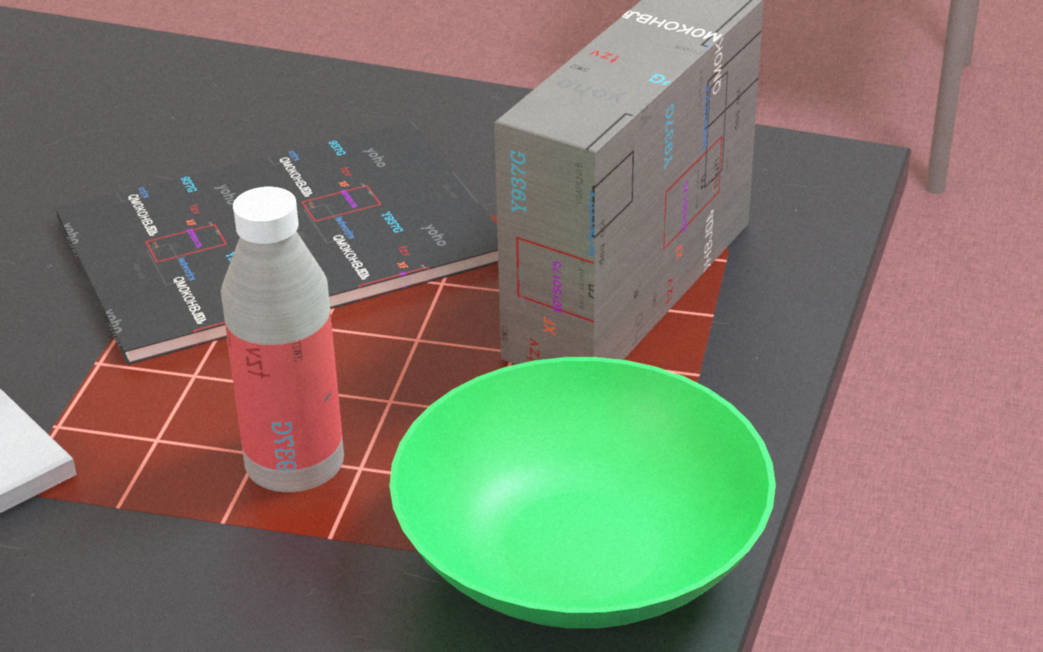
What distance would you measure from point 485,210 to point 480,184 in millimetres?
49

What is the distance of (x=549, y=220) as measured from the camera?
985 mm

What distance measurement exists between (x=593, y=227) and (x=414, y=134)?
0.994ft

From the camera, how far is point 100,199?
1.186 meters

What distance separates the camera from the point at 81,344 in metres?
1.081

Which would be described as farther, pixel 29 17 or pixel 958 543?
pixel 958 543

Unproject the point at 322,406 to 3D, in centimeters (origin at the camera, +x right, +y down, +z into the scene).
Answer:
(-10.2, 4.1, 95.3)

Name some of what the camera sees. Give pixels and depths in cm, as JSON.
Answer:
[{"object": "bottle", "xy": [281, 348], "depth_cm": 91.9}, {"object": "bowl", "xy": [582, 490], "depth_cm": 96.6}]

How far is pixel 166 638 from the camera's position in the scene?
35.14 inches

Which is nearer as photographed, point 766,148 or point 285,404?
point 285,404

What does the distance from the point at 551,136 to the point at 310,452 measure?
0.670 feet

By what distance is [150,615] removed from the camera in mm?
905

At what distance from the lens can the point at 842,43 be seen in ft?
9.810

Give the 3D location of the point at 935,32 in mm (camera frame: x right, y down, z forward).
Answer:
(669, -474, 3016)

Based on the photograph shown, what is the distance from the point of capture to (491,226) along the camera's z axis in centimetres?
115.3

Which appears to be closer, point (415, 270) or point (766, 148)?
point (415, 270)

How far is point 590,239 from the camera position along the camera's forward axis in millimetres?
976

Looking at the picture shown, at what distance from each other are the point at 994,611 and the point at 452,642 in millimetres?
1224
